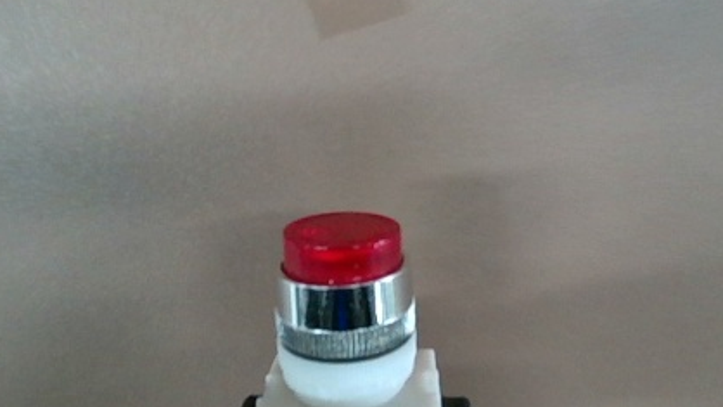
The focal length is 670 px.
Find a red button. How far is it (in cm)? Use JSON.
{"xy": [331, 250], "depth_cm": 12.5}
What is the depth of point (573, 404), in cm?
17.4
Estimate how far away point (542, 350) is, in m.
0.171
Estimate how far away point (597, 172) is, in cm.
16.2
